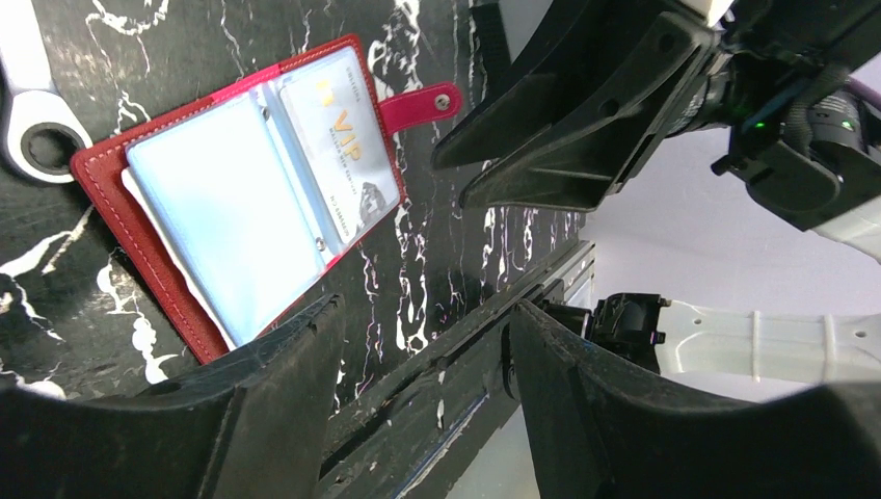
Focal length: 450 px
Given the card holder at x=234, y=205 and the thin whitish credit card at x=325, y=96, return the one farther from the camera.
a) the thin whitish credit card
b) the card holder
a) the thin whitish credit card
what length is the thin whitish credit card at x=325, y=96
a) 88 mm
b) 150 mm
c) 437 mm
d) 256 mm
a) 88 mm
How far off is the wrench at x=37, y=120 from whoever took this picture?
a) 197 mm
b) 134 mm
b) 134 mm
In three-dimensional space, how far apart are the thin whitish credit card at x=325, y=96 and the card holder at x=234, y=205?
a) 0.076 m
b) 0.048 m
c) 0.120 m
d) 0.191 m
a) 0.076 m
